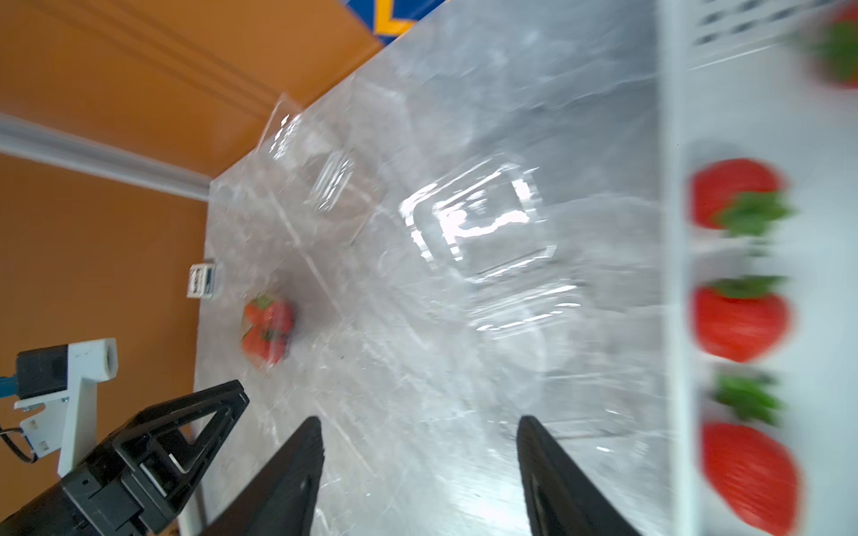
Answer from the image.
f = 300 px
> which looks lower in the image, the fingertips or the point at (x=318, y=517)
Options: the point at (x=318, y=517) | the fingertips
the point at (x=318, y=517)
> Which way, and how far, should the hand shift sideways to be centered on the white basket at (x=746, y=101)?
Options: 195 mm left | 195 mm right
195 mm right
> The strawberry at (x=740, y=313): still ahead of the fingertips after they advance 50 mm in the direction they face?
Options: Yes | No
Yes
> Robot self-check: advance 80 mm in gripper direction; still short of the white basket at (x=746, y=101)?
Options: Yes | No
Yes
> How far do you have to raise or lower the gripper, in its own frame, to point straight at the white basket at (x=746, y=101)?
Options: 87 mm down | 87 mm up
87 mm up
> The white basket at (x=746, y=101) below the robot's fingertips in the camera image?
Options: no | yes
no
